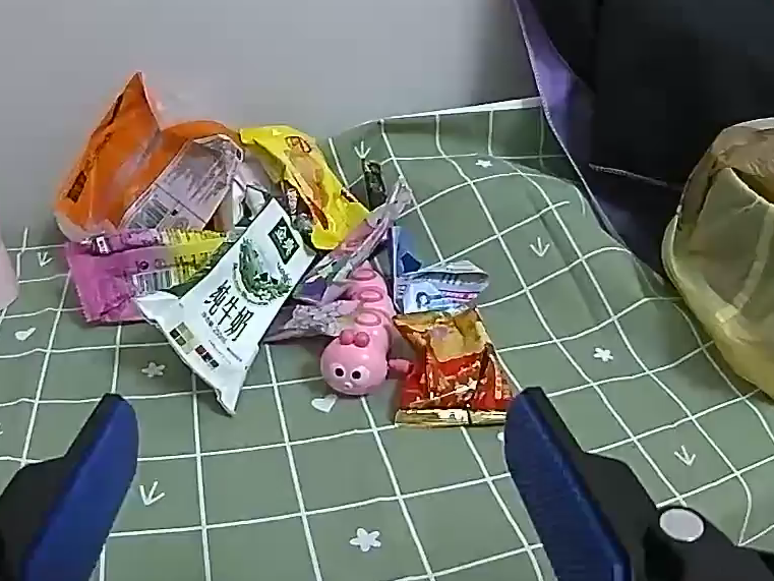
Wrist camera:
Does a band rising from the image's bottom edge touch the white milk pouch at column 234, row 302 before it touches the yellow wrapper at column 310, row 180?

yes

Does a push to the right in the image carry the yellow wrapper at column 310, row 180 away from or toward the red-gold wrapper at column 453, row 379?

toward

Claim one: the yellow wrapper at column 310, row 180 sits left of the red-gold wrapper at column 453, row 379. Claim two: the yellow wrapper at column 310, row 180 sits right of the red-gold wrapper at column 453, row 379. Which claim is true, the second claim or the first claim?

the first claim

